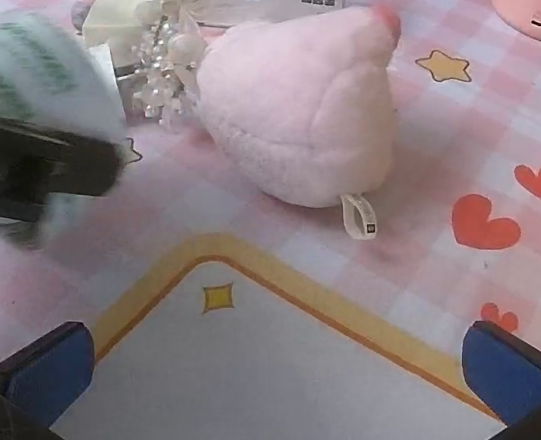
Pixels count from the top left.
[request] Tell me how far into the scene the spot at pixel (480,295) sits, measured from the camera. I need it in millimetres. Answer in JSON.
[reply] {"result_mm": 225}
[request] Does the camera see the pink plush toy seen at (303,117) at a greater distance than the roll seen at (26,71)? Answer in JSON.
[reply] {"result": true}
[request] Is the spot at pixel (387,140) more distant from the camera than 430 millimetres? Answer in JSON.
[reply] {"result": false}
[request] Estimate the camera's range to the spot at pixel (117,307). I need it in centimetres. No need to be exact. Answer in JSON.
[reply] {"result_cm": 22}
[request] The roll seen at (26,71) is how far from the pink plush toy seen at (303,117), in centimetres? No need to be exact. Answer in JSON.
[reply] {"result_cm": 10}
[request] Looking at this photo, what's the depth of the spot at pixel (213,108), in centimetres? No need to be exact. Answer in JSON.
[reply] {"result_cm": 24}
